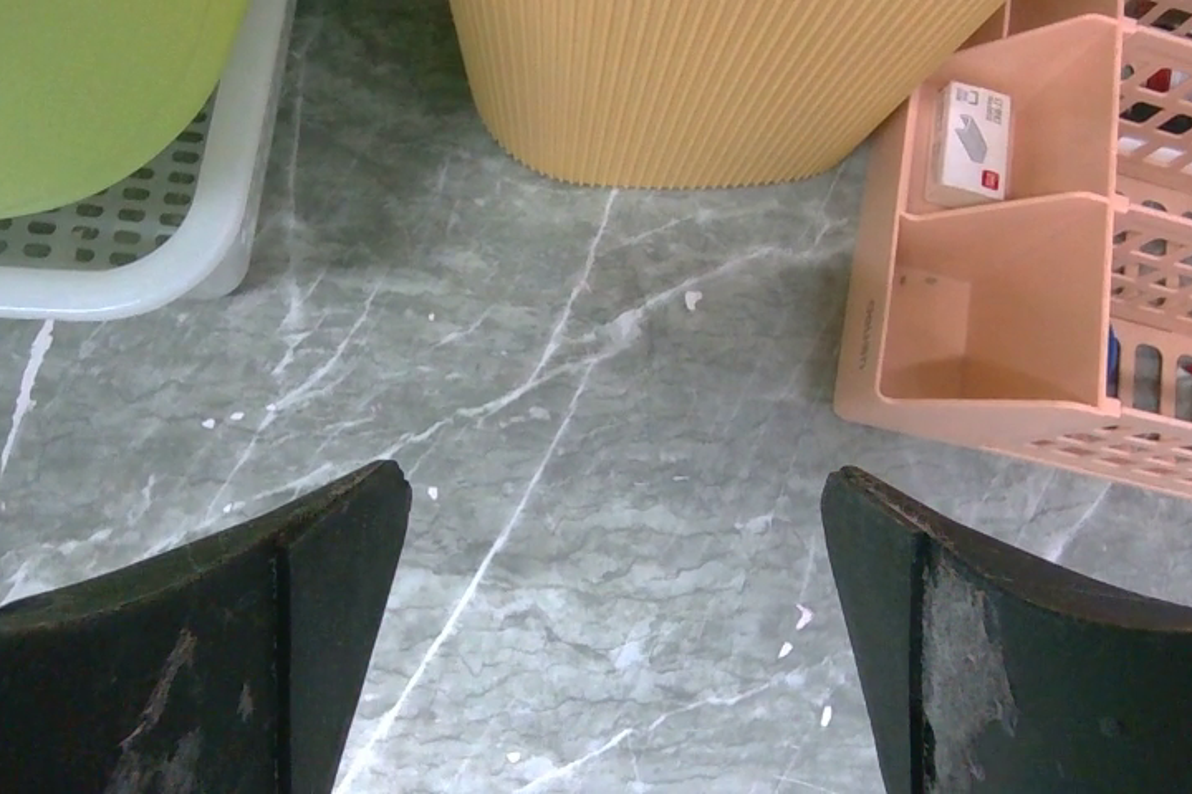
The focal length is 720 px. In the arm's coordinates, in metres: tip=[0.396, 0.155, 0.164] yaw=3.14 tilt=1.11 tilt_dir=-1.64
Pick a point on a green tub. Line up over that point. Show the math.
Green tub: pixel (68, 81)
Going straight down, the gripper lands at: (575, 524)
Offset right in the picture ≈ -0.116 m
Offset up in the picture ≈ 0.082 m
Picture right, in the arm's axes = (cos(yaw), sin(yaw)) = (cos(3.14), sin(3.14)) = (-1.000, 0.002)
Picture up, in the arm's axes = (-sin(yaw), cos(yaw)) = (-0.002, -1.000)
Move = offset right × picture right + offset up × picture up = -0.116 × (-1.000, 0.002) + 0.082 × (-0.002, -1.000) = (0.116, -0.082) m
Target = tip + move = (0.396, 0.155) + (0.116, -0.082) = (0.512, 0.073) m
Length of the move = √(0.116² + (-0.082)²) = 0.142 m
Lined up already (within 0.02 m)? 0.142 ≥ 0.02, so no
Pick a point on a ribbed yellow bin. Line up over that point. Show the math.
Ribbed yellow bin: pixel (634, 91)
Going straight down, the gripper lands at: (575, 524)
Offset right in the picture ≈ 0.014 m
Offset up in the picture ≈ 0.147 m
Picture right, in the arm's axes = (cos(yaw), sin(yaw)) = (cos(3.14), sin(3.14)) = (-1.000, 0.002)
Picture up, in the arm's axes = (-sin(yaw), cos(yaw)) = (-0.002, -1.000)
Move = offset right × picture right + offset up × picture up = 0.014 × (-1.000, 0.002) + 0.147 × (-0.002, -1.000) = (-0.014, -0.147) m
Target = tip + move = (0.396, 0.155) + (-0.014, -0.147) = (0.382, 0.008) m
Length of the move = √((-0.014)² + (-0.147)²) = 0.148 m
Lined up already (within 0.02 m)? 0.148 ≥ 0.02, so no
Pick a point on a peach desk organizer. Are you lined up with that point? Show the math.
Peach desk organizer: pixel (995, 285)
Going straight down, the gripper lands at: (575, 524)
Offset right in the picture ≈ 0.187 m
Offset up in the picture ≈ 0.106 m
Picture right, in the arm's axes = (cos(yaw), sin(yaw)) = (cos(3.14), sin(3.14)) = (-1.000, 0.002)
Picture up, in the arm's axes = (-sin(yaw), cos(yaw)) = (-0.002, -1.000)
Move = offset right × picture right + offset up × picture up = 0.187 × (-1.000, 0.002) + 0.106 × (-0.002, -1.000) = (-0.187, -0.106) m
Target = tip + move = (0.396, 0.155) + (-0.187, -0.106) = (0.209, 0.049) m
Length of the move = √((-0.187)² + (-0.106)²) = 0.215 m
Lined up (within 0.02 m)? 0.215 ≥ 0.02, so no
